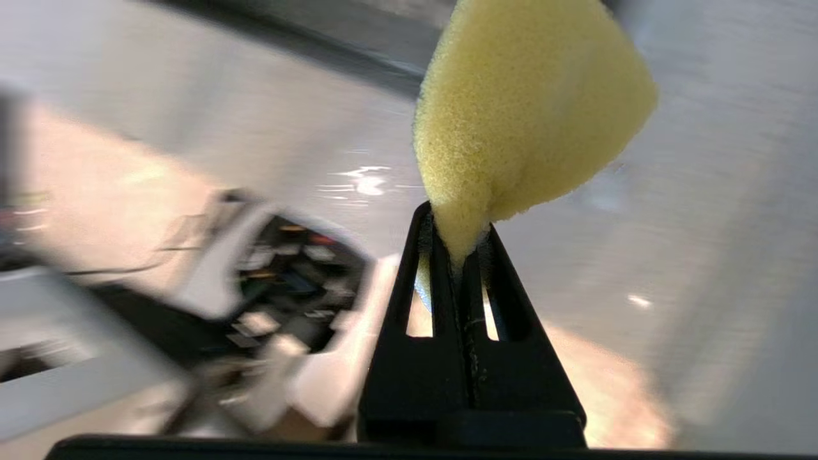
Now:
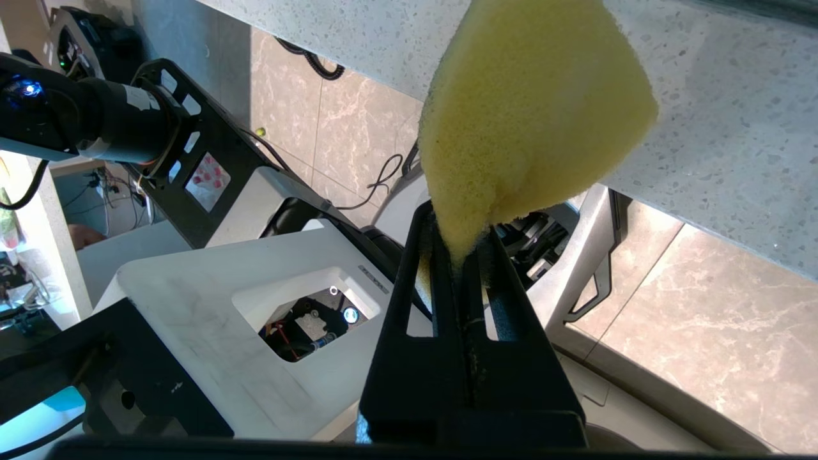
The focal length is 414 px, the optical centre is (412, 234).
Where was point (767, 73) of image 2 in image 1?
[360, 115]
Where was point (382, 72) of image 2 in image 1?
[88, 111]
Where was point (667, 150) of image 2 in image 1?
[315, 174]
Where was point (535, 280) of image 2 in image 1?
[347, 334]
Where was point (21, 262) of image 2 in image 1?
out of view
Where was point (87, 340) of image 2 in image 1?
out of view
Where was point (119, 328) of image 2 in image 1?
out of view
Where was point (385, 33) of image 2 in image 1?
[86, 75]
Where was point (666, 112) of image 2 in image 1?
[309, 144]
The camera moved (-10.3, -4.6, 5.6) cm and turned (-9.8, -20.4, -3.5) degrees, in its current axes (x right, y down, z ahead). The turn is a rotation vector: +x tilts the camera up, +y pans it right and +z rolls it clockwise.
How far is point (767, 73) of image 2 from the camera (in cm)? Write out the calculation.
Same point in image 1: (360, 115)
Lens distortion: small
Without the rotation = (360, 115) rotated by (9.8, 20.4, 3.5) degrees = (522, 30)
Disparity in x = 522 − 767 = -245 px
Pixels from centre = 522 − 412 = 110 px
Depth = (focal length × move right − pixels from centre × move ahead) ÷ disparity = (414 × (-10.3) − 110 × 5.6) ÷ (-245) = (-4264.2 − 616) ÷ (-245) = -4880.2 ÷ (-245) = 19.9 cm
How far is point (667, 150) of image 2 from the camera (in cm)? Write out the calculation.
Same point in image 1: (315, 174)
Lens distortion: small
Without the rotation = (315, 174) rotated by (9.8, 20.4, 3.5) degrees = (470, 99)
Disparity in x = 470 − 667 = -197 px
Pixels from centre = 470 − 412 = 58 px
Depth = (focal length × move right − pixels from centre × move ahead) ÷ disparity = (414 × (-10.3) − 58 × 5.6) ÷ (-197) = (-4264.2 − 324.8) ÷ (-197) = -4589 ÷ (-197) = 23.3 cm
